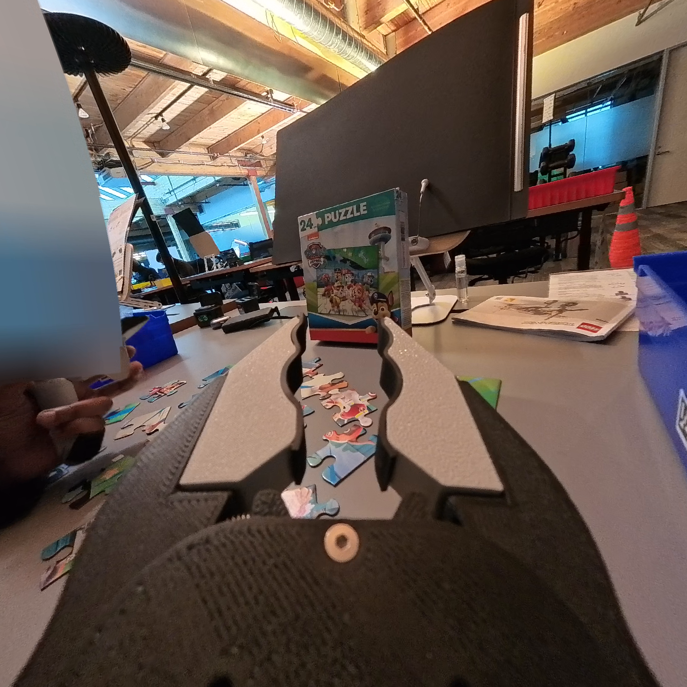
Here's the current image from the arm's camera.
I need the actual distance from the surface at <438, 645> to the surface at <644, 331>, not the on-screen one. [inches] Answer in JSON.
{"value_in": 12.4}
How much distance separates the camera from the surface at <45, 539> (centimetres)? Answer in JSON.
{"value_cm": 23.6}
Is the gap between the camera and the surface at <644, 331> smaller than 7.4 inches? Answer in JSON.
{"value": false}
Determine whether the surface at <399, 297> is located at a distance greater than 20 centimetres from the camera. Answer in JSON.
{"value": true}
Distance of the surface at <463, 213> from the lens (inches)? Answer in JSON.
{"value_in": 15.7}
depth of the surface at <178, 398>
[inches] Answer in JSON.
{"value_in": 17.2}
